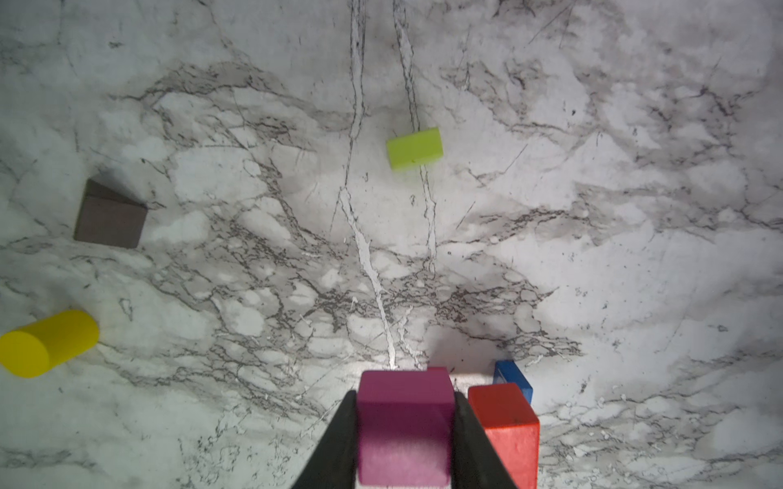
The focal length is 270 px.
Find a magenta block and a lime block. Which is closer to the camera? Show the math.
Magenta block: pixel (405, 423), depth ≈ 8.2 cm
Lime block: pixel (414, 148), depth ≈ 15.2 cm
Compare the depths: 8.2 < 15.2
Closer: magenta block
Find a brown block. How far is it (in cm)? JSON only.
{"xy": [110, 216], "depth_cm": 17.0}
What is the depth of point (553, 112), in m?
0.180
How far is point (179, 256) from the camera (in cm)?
18.8
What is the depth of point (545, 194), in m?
0.190
